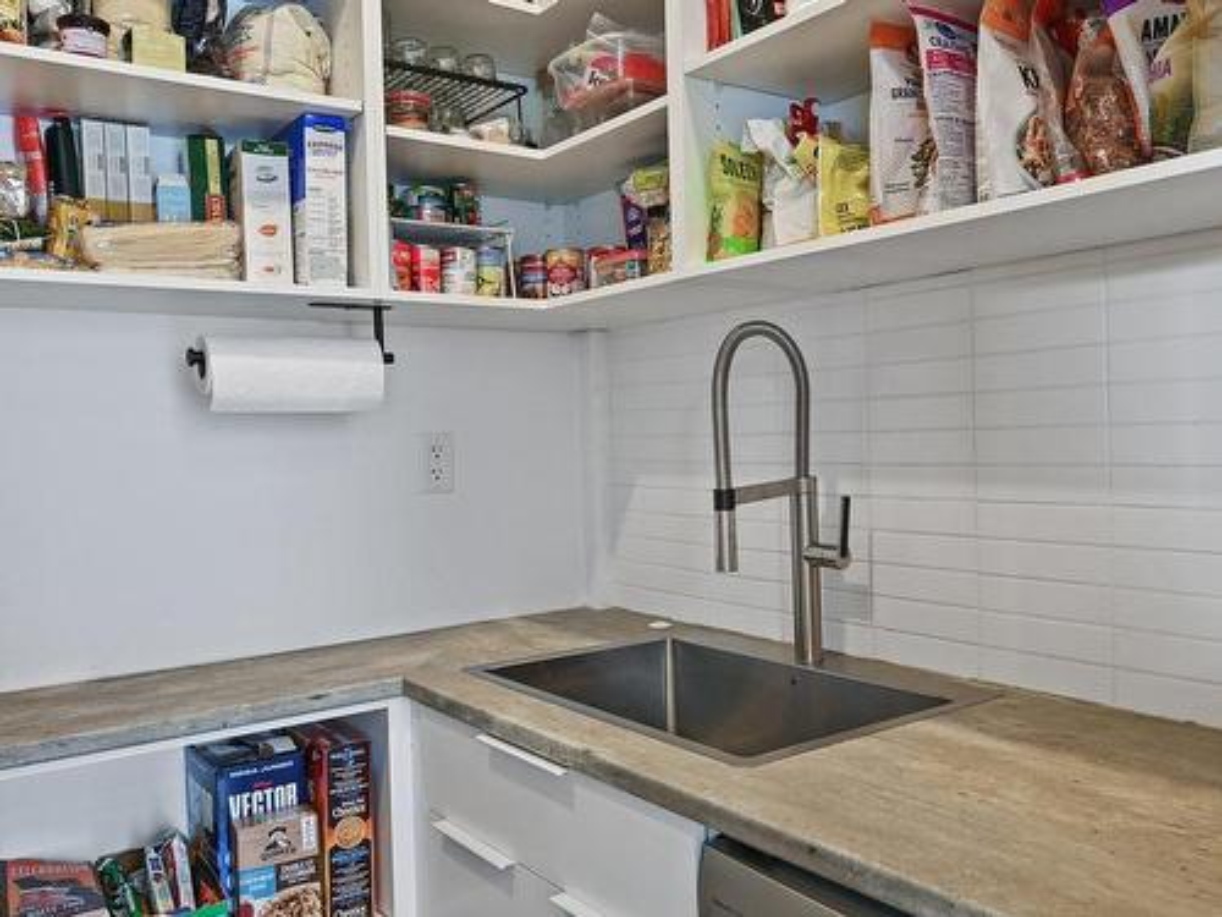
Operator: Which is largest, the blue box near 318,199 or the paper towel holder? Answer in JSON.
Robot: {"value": "paper towel holder"}
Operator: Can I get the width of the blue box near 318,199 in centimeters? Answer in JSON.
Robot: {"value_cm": 8}
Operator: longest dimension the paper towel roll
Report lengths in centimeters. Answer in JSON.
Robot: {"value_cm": 28}
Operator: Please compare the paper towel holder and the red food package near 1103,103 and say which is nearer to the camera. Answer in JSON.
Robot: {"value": "red food package"}
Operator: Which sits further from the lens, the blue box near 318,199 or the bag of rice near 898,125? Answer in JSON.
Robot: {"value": "blue box"}
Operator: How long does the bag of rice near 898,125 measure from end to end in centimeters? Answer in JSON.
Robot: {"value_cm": 25}
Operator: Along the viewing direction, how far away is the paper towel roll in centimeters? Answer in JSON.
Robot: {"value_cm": 242}
